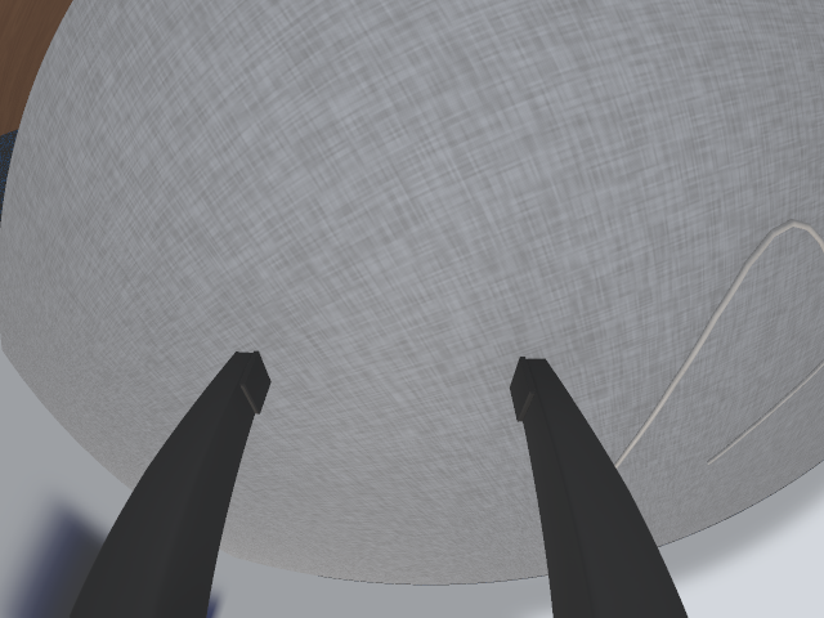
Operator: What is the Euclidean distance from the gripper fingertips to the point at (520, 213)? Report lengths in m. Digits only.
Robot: 0.064
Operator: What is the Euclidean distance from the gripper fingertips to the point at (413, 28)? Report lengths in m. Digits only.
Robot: 0.101
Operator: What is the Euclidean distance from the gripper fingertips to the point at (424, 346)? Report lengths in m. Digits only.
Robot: 0.017
